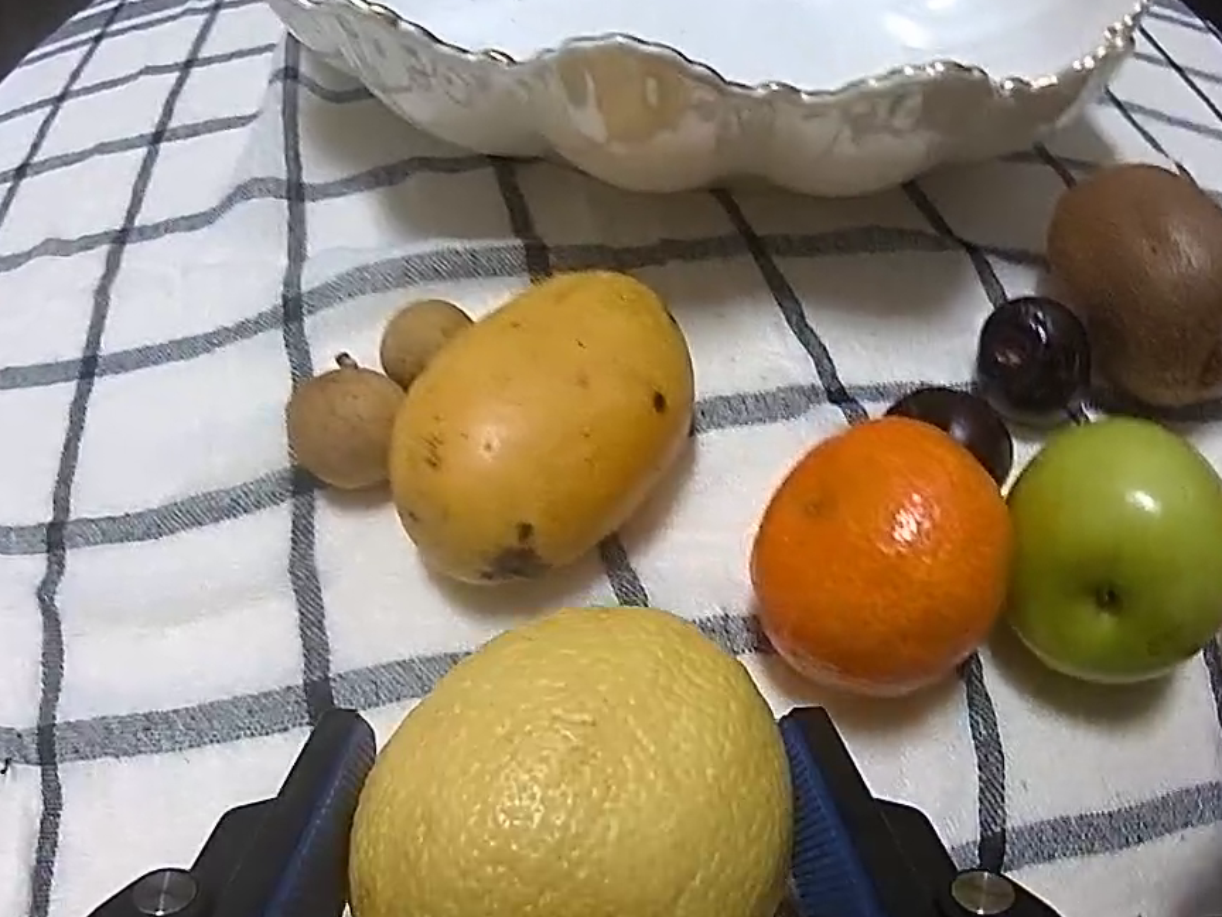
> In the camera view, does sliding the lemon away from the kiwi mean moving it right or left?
Left.
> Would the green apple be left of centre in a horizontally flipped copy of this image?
Yes.
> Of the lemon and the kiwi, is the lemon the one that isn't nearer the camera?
No.
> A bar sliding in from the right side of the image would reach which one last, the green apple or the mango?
The mango.
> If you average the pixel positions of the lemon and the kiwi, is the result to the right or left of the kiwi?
Left.
